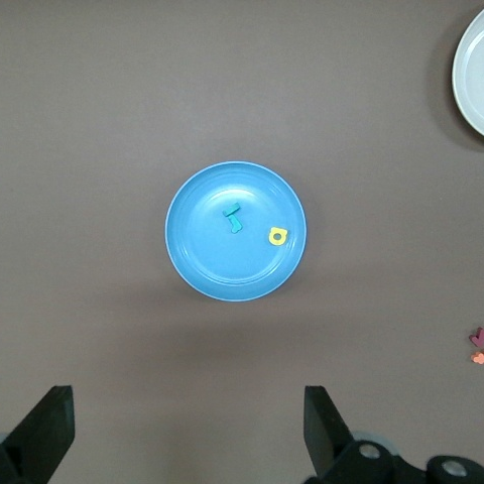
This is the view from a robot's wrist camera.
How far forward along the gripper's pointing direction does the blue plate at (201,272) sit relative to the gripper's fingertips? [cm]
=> Around 40.9 centimetres forward.
